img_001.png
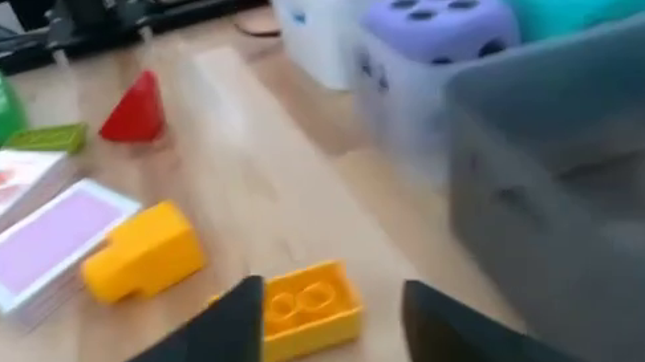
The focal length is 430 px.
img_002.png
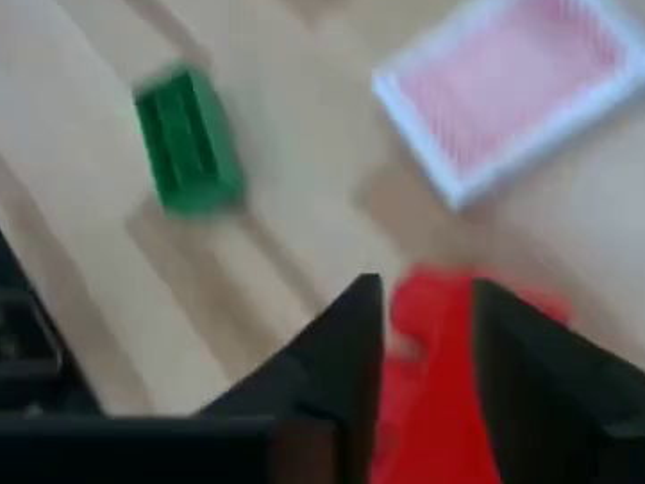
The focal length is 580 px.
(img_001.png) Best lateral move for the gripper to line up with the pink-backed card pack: left.
